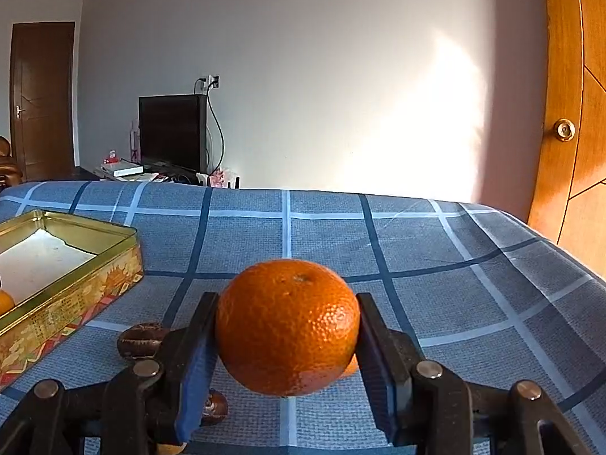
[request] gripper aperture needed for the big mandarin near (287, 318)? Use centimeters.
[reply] 4.2
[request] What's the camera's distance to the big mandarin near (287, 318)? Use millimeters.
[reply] 92
